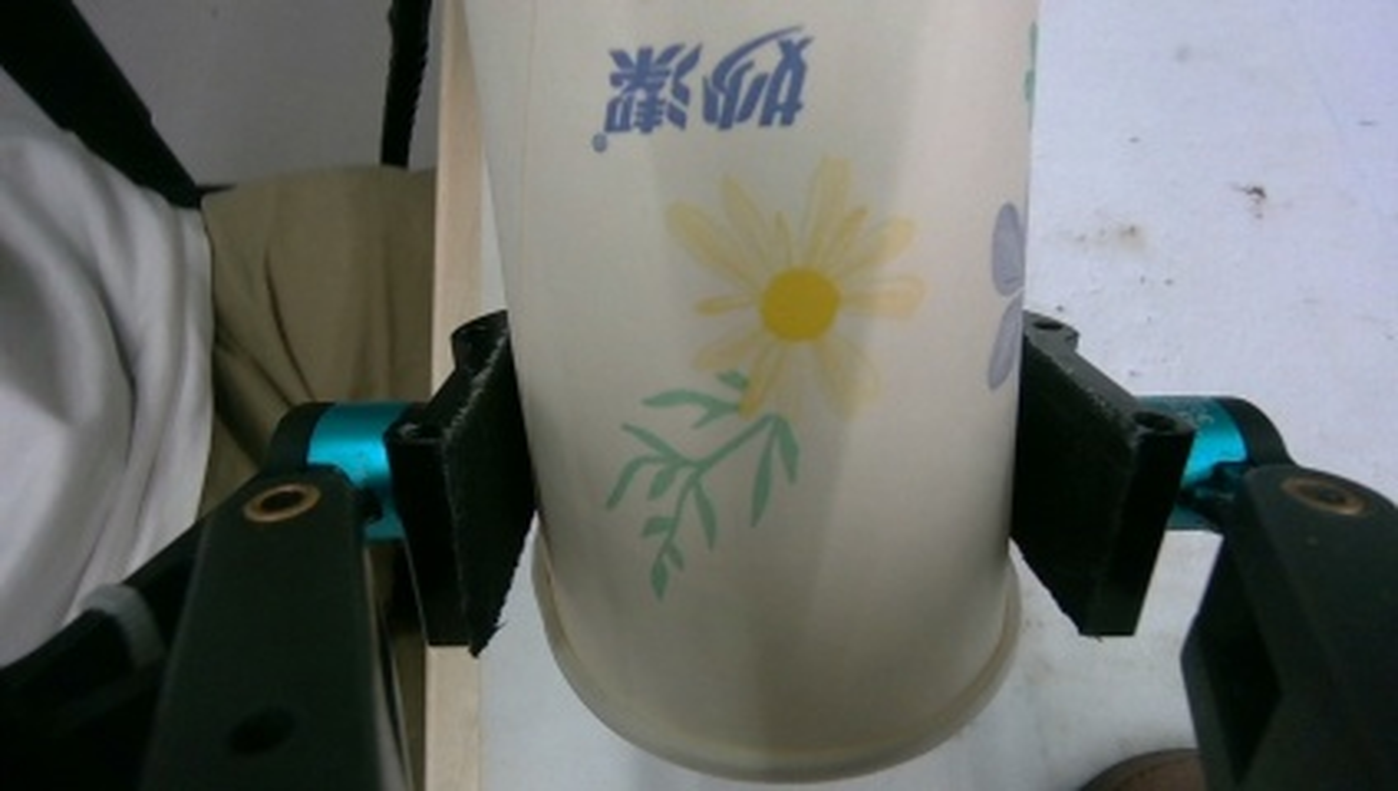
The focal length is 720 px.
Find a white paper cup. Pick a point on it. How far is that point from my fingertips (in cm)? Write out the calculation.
Where the fingertips would meet: pixel (754, 436), depth ≈ 11.2 cm
White paper cup: pixel (759, 156), depth ≈ 6.6 cm
Ahead = object depth − fingertip depth = 6.6 − 11.2 = -4.6 cm
Right of the fingertips ≈ -0.3 cm
Down from the fingertips ≈ -2.8 cm
Distance = √(ahead² + right² + down²) = √((-4.6)² + (-0.3)² + (-2.8)²) = 5.4 cm
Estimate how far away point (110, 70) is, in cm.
40.5
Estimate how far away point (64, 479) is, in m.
0.216
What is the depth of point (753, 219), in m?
0.068
